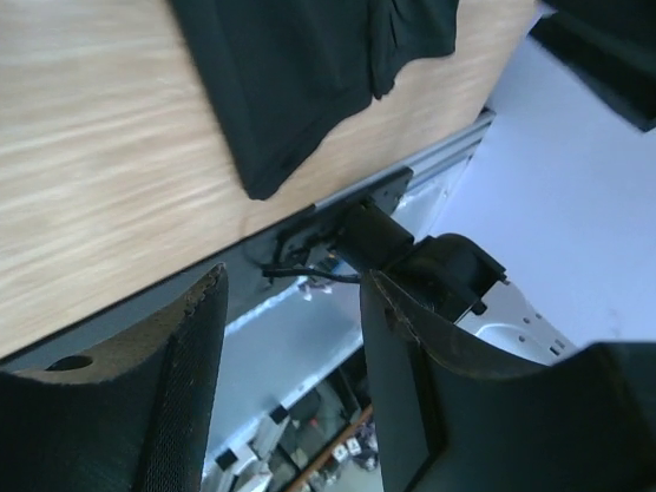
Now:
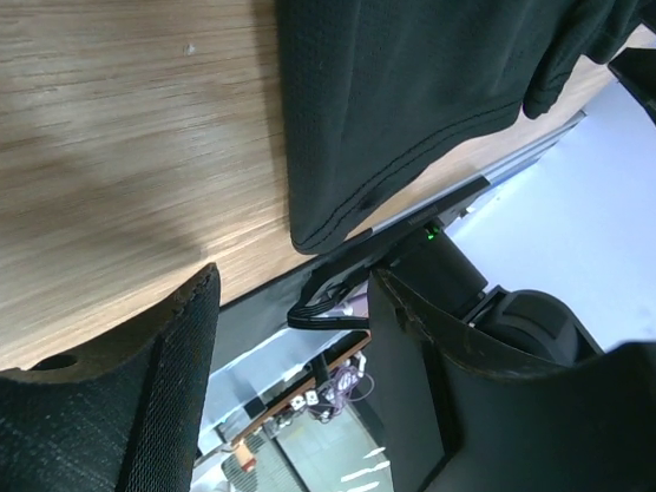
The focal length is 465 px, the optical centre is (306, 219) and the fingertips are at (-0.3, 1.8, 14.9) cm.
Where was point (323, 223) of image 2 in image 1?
[260, 177]
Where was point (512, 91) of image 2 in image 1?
[356, 85]
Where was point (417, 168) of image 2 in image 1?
[314, 142]
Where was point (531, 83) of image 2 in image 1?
[369, 79]
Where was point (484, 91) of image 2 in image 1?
[333, 86]
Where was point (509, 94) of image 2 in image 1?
[355, 88]
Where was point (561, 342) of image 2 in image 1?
[452, 267]
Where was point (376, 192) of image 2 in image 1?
[291, 158]
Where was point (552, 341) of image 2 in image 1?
[443, 268]
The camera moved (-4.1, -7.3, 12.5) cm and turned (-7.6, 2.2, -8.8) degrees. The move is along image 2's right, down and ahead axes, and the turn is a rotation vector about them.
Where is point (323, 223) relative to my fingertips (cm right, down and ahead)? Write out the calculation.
Same point in image 1: (260, 177)
Lens distortion: small
With the camera's turn undone = (260, 177) rotated by (7.6, -2.2, 8.8) degrees = (253, 105)
Parallax in y = 105 − 223 = -118 px
Pixels from centre = 105 − 219 = -114 px
Depth = (focal length × move down − pixels from centre × move ahead) ÷ parallax = (465 × (-7.3) − (-114) × 12.5) ÷ (-118) = (-3394.5 − (-1425)) ÷ (-118) = -1969.5 ÷ (-118) = 16.7 cm
Right of the camera = (x − centre x) × depth ÷ focal length = (323 − 306) × 16.7 ÷ 465 = 0.6 cm
Down from the camera = (y − centre y) × depth ÷ focal length = (223 − 219) × 16.7 ÷ 465 = 0.1 cm
From the fingertips = (right, down, depth) − fingertips = (0.6, 0.1, 16.7) − (-0.3, 1.8, 14.9) = (0.9, -1.7, 1.8) cm
Between the fingers? no
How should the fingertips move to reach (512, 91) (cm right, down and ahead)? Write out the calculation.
Same point in image 1: (356, 85)
Lens distortion: small
With the camera's turn undone = (356, 85) rotated by (7.6, -2.2, 8.8) degrees = (366, 25)
Parallax in x = 366 − 512 = -146 px
Pixels from centre = 366 − 306 = 60 px
Depth = (focal length × move right − pixels from centre × move ahead) ÷ parallax = (465 × (-4.1) − 60 × 12.5) ÷ (-146) = (-1906.5 − 750) ÷ (-146) = -2656.5 ÷ (-146) = 18.2 cm
Right of the camera = (x − centre x) × depth ÷ focal length = (512 − 306) × 18.2 ÷ 465 = 8.1 cm
Down from the camera = (y − centre y) × depth ÷ focal length = (91 − 219) × 18.2 ÷ 465 = -5.0 cm
From the fingertips = (right, down, depth) − fingertips = (8.1, -5.0, 18.2) − (-0.3, 1.8, 14.9) = (8.4, -6.8, 3.3) cm
Between the fingers? no
